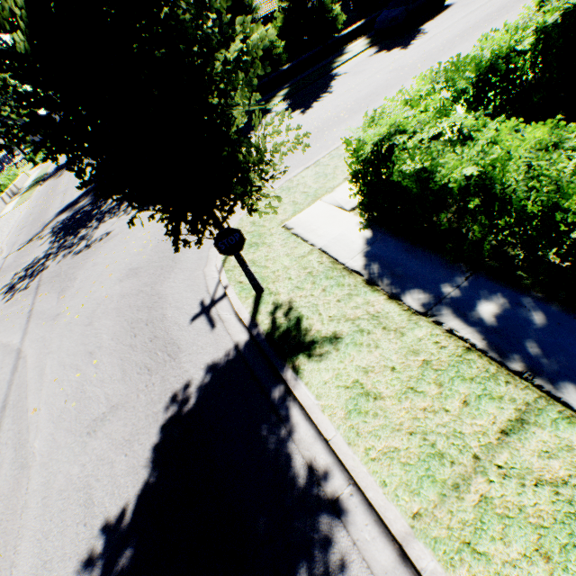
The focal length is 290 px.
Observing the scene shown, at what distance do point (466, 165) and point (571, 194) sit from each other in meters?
1.10

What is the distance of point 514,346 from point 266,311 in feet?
11.9

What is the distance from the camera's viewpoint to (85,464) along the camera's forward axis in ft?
15.2

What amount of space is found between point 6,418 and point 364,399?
751cm

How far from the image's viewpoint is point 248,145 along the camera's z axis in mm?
3123

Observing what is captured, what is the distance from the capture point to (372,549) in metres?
2.78

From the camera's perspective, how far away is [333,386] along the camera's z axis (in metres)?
3.89

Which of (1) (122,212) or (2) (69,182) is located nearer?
(1) (122,212)

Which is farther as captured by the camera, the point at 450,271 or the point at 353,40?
the point at 353,40

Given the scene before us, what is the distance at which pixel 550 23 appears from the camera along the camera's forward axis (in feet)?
18.2

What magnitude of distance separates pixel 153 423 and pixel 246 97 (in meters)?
4.80

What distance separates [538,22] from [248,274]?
7524 millimetres

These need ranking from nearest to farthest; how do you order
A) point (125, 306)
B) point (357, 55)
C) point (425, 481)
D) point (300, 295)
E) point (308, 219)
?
point (425, 481)
point (300, 295)
point (308, 219)
point (125, 306)
point (357, 55)

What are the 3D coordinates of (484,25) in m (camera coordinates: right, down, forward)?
(8.36, -11.16, 12.25)

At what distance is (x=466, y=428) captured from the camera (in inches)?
120

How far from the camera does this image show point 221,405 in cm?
446

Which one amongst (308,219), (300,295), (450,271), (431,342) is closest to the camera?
(431,342)

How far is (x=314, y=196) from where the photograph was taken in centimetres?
752

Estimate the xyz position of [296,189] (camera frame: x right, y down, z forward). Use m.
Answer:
(0.24, -2.79, 8.16)

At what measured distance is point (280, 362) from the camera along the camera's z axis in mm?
4461

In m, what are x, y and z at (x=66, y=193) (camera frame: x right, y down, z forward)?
(-16.42, -6.96, 21.31)

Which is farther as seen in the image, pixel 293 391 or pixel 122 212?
pixel 122 212

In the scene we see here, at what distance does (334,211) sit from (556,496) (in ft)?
18.7
